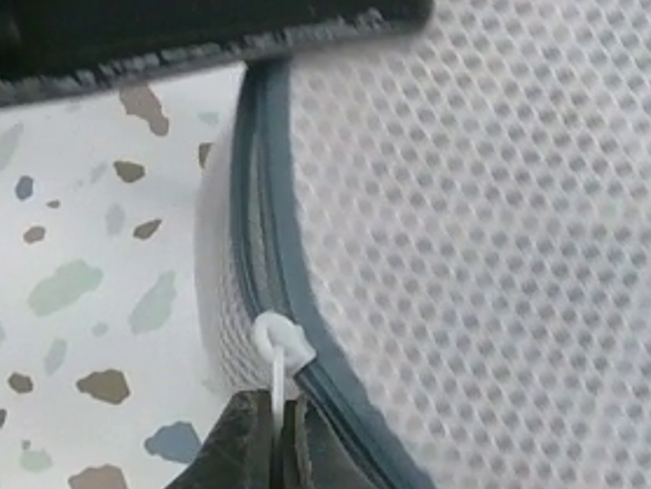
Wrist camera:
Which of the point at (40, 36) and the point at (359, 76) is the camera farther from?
the point at (359, 76)
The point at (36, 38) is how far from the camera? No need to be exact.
13 centimeters
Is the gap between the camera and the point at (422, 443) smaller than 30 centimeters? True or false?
true
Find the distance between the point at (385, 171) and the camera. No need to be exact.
16 centimeters
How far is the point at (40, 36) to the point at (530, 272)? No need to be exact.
8 centimeters
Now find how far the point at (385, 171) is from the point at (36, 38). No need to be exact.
6 centimeters
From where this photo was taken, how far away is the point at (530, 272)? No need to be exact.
15 centimeters
